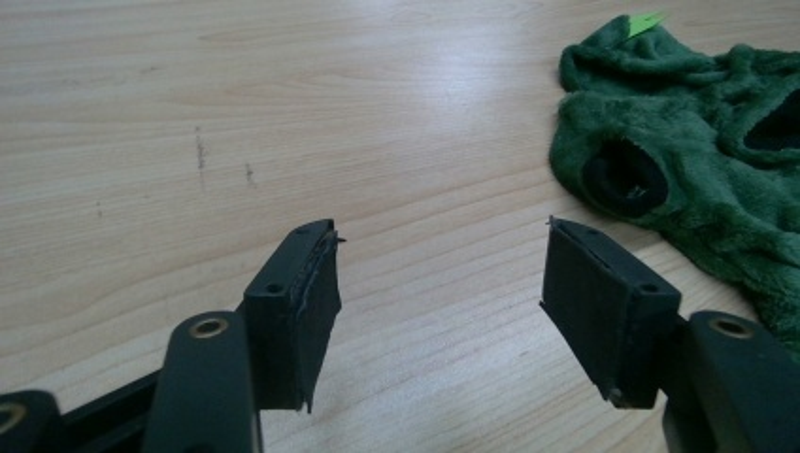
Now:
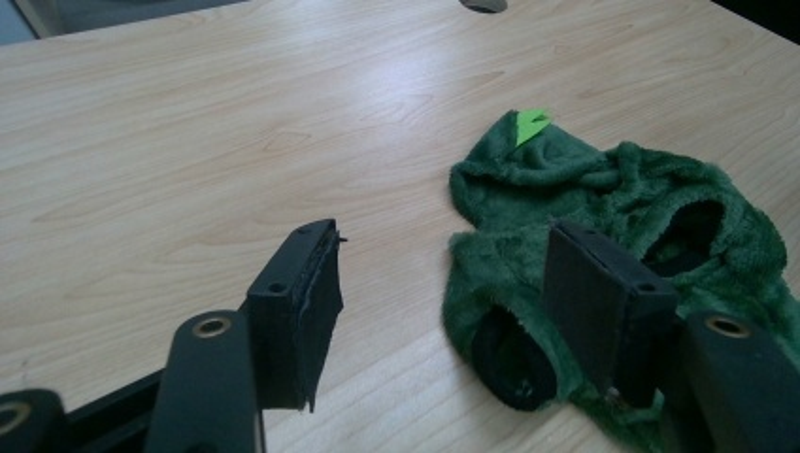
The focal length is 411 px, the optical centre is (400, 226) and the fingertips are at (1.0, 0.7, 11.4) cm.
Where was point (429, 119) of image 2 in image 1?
[540, 20]
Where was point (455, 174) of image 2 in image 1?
[567, 55]
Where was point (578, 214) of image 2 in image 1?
[681, 102]
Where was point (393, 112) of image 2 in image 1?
[505, 10]
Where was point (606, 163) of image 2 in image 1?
[714, 66]
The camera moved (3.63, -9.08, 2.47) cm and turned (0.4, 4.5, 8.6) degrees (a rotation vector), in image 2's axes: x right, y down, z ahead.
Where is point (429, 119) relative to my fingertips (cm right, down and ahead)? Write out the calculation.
Same point in image 1: (540, 20)
Lens distortion: small
Without the rotation = (540, 20) rotated by (-0.4, -4.5, -8.6) degrees = (473, 12)
Disparity in y = 12 - 119 = -107 px
Pixels from centre = 12 - 226 = -214 px
Depth = (focal length * move down - pixels from centre * move ahead) / disparity = (411 * (-9.08) - (-214) * 2.47) / (-107) = (-3731.88 - (-528.58)) / (-107) = -3203.3 / (-107) = 29.9 cm
Right of the camera = (x - centre x) * depth / focal length = (429 - 400) * 29.9 / 411 = 2.1 cm
Down from the camera = (y - centre y) * depth / focal length = (119 - 226) * 29.9 / 411 = -7.8 cm
From the fingertips = (right, down, depth) - fingertips = (2.1, -7.8, 29.9) - (1.0, 0.7, 11.4) = (1.1, -8.5, 18.5) cm
Would the fingertips close on that exact spot? no
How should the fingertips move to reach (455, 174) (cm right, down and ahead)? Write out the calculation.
Same point in image 1: (567, 55)
Lens distortion: small
Without the rotation = (567, 55) rotated by (-0.4, -4.5, -8.6) degrees = (504, 43)
Disparity in y = 43 - 174 = -131 px
Pixels from centre = 43 - 226 = -183 px
Depth = (focal length * move down - pixels from centre * move ahead) / disparity = (411 * (-9.08) - (-183) * 2.47) / (-131) = (-3731.88 - (-452.01)) / (-131) = -3279.87 / (-131) = 25.0 cm
Right of the camera = (x - centre x) * depth / focal length = (455 - 400) * 25.0 / 411 = 3.3 cm
Down from the camera = (y - centre y) * depth / focal length = (174 - 226) * 25.0 / 411 = -3.2 cm
From the fingertips = (right, down, depth) - fingertips = (3.3, -3.2, 25.0) - (1.0, 0.7, 11.4) = (2.3, -3.9, 13.6) cm
Would the fingertips close on that exact spot? no
